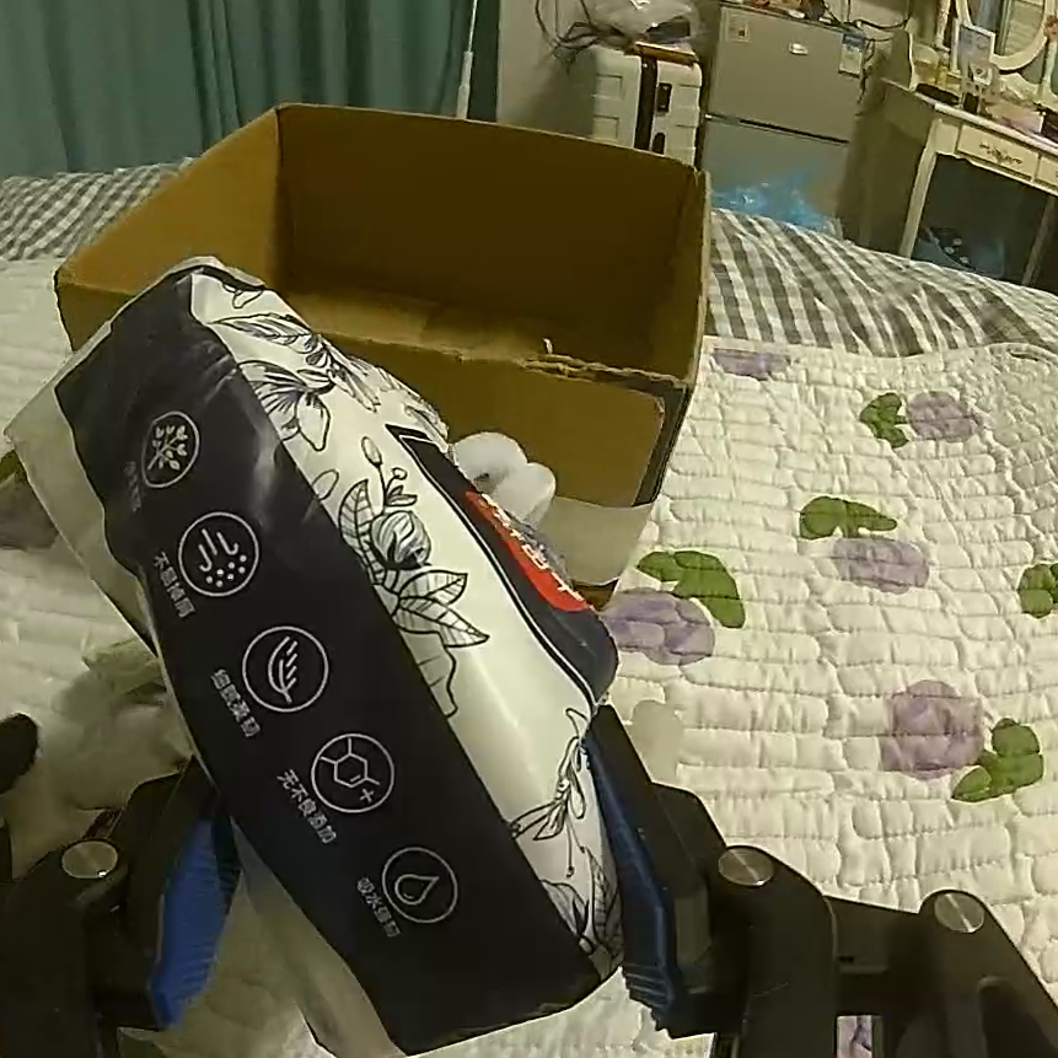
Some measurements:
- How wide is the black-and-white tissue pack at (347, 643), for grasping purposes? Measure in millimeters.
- approx. 55 millimeters
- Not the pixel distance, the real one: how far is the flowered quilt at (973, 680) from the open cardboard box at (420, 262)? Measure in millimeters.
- approx. 331 millimeters
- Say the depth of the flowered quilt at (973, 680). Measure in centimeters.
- approx. 23.2 centimeters
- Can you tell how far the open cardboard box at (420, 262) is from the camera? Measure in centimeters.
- approx. 38.8 centimeters
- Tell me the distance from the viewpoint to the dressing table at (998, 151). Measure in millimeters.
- approx. 1343 millimeters
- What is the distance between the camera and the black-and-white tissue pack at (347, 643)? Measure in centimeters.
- approx. 9.2 centimeters
